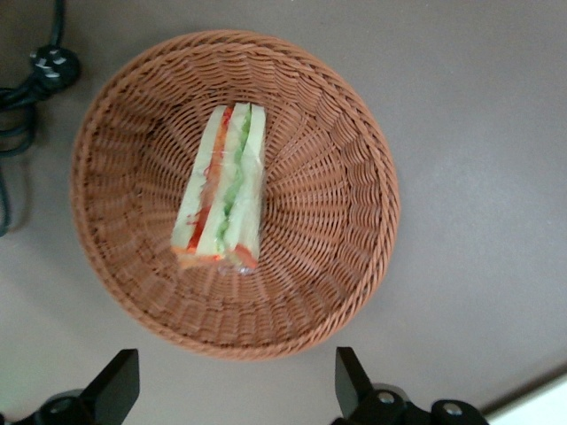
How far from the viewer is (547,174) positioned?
31.3 centimetres

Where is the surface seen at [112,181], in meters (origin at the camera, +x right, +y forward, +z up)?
(-0.165, 0.324, 0.034)

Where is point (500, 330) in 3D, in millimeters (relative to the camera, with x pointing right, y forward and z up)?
(223, 354, -118)

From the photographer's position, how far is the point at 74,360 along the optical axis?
42.7cm

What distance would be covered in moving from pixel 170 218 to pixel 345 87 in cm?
20.6

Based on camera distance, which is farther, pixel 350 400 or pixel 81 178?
pixel 81 178

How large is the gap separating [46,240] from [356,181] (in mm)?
352

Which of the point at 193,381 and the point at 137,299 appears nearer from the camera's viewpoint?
the point at 137,299

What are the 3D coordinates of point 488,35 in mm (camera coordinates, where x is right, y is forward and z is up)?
(174, 293, 155)

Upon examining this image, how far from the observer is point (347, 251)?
32.4 centimetres

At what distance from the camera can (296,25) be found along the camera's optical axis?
12.08 inches

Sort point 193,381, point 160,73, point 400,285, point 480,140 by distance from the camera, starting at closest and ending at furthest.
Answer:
point 160,73, point 480,140, point 400,285, point 193,381

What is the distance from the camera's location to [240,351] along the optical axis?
32.3 centimetres

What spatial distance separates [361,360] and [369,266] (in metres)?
0.149

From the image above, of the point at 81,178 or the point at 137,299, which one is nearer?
the point at 81,178

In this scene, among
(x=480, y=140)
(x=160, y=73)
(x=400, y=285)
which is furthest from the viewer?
(x=400, y=285)

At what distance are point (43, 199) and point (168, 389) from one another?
26.6cm

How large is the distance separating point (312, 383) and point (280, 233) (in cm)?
19.0

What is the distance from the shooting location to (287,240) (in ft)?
1.110

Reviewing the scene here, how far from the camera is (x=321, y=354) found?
38.4 centimetres

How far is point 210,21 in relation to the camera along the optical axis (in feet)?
1.031

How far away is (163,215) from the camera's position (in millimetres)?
344

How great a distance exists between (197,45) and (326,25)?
118 millimetres
